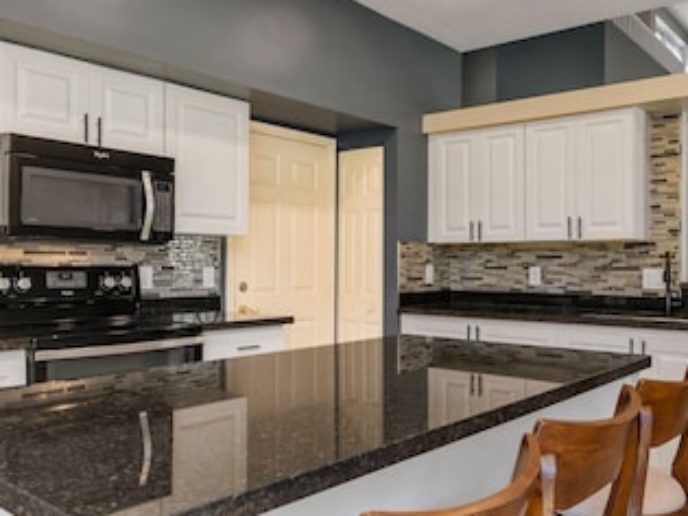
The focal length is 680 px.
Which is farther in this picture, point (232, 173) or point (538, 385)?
point (232, 173)

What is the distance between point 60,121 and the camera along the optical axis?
3.08 metres

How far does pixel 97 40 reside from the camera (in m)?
2.95

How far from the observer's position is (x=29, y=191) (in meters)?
2.92

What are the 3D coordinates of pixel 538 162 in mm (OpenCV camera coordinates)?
(1247, -606, 4274)

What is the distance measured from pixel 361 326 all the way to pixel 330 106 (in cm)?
156

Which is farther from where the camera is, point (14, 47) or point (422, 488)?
point (14, 47)

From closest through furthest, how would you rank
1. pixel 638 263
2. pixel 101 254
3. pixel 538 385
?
1. pixel 538 385
2. pixel 101 254
3. pixel 638 263

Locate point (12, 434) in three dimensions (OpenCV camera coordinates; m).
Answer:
(-0.54, 0.29, 1.16)

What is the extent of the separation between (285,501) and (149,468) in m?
0.20

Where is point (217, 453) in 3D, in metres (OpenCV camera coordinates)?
(-0.18, 0.29, 1.03)

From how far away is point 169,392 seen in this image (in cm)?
153

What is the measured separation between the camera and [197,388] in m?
1.57

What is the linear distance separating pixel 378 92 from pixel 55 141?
2.03 m

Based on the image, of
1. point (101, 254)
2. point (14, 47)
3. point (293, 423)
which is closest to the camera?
point (293, 423)

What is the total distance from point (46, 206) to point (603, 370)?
92.1 inches

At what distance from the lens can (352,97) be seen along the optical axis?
4144mm

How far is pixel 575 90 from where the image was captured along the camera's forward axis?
4447mm

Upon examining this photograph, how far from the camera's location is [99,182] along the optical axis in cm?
315

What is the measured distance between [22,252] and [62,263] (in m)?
0.17

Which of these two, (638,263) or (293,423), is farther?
(638,263)

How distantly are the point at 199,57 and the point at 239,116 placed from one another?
1.73 ft

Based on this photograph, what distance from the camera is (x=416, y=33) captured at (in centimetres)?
461
